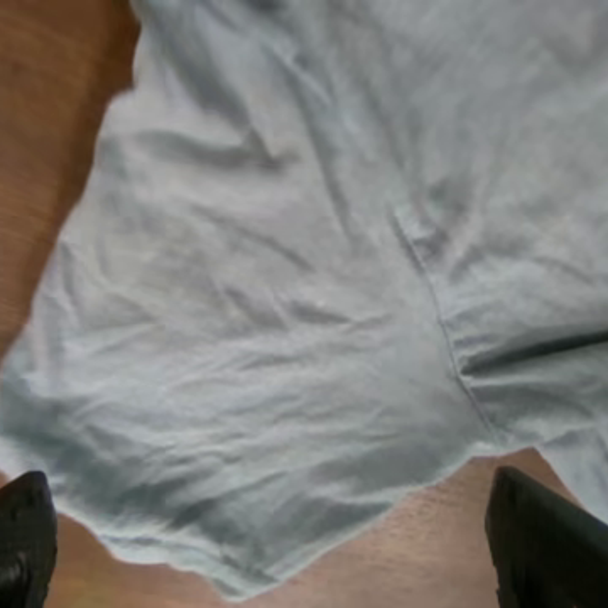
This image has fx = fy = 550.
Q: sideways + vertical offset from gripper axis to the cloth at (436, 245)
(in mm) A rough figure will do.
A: Right: 57mm and up: 7mm.
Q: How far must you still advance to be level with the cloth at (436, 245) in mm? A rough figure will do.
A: 110mm.
